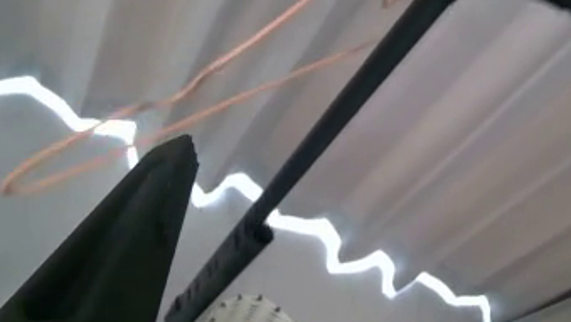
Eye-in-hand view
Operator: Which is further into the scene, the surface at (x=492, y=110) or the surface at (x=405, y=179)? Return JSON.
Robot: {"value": "surface at (x=405, y=179)"}
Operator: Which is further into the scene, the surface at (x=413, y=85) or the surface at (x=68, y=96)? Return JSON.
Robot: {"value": "surface at (x=68, y=96)"}
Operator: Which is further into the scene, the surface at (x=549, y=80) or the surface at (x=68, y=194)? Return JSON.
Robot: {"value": "surface at (x=68, y=194)"}
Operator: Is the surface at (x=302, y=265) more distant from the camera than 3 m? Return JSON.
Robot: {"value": false}
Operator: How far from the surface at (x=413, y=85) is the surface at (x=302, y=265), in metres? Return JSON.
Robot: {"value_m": 0.68}
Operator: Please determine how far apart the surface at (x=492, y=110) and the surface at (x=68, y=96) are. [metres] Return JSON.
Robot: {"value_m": 1.00}
